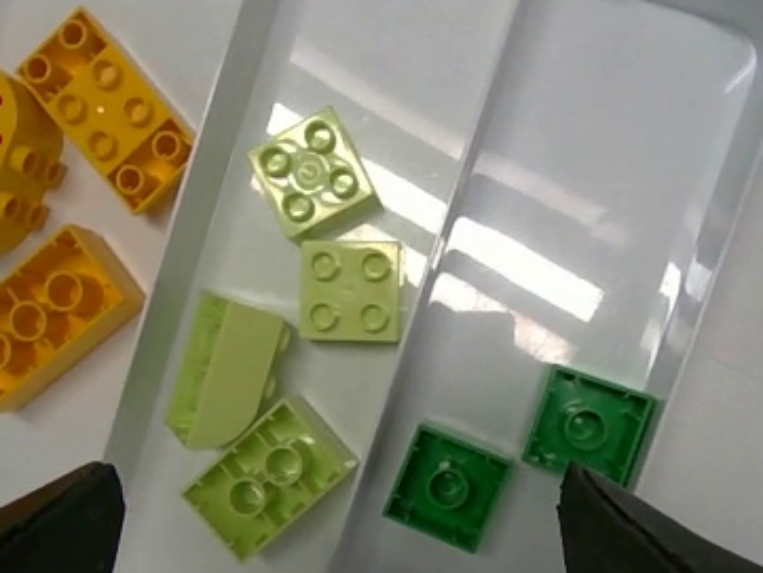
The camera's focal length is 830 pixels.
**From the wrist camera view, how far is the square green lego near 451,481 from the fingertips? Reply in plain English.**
The distance separating the square green lego near 451,481 from the fingertips is 120 mm.

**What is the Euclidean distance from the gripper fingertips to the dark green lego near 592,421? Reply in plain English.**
The Euclidean distance from the gripper fingertips to the dark green lego near 592,421 is 132 mm.

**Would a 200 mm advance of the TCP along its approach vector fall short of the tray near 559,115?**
No

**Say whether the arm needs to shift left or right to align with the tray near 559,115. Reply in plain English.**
Horizontally, the tray near 559,115 is offset from the gripper to the right.

